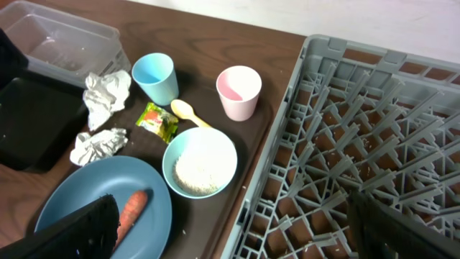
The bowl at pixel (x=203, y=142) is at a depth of 414 millimetres.
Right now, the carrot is 319 millimetres from the gripper tips.
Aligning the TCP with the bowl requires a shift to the left.
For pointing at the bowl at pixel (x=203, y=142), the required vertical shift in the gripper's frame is down.
